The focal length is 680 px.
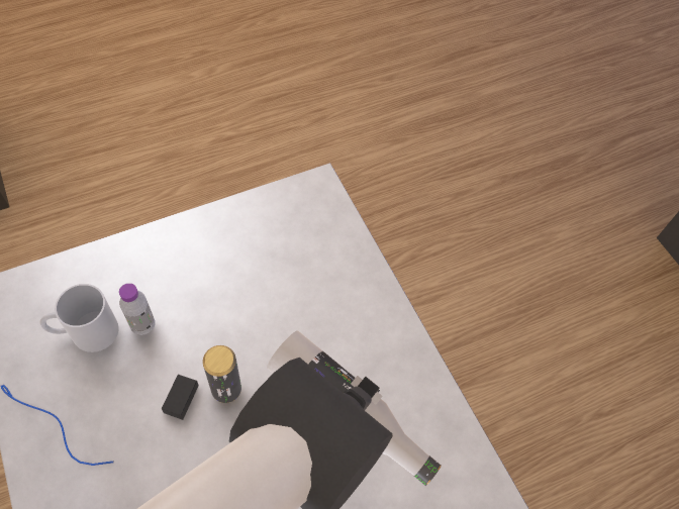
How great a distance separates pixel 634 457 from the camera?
187.4 centimetres

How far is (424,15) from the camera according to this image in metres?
2.786

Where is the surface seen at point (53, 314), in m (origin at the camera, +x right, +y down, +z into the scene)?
(-0.488, 0.102, 1.140)

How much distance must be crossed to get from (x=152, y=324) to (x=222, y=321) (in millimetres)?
127

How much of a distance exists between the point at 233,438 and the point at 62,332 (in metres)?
0.783

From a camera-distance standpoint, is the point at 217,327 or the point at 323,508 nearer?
the point at 323,508

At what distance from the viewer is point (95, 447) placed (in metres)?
1.117

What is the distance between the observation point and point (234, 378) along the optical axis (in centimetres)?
110.1

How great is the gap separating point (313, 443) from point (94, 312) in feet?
2.832

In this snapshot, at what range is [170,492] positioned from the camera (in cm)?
44.7

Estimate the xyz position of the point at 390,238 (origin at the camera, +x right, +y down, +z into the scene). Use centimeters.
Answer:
(16.5, -5.1, 220.5)

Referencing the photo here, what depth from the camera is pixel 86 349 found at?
1.197 metres

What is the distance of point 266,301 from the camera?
127.8 cm

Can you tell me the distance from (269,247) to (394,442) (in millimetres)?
637

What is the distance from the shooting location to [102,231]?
215.9cm

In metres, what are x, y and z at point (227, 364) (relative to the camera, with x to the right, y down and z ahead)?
(-0.177, 0.173, 1.066)

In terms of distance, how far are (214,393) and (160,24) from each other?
78.20 inches

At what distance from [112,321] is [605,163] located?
1.877m

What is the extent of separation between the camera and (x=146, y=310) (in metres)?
1.174
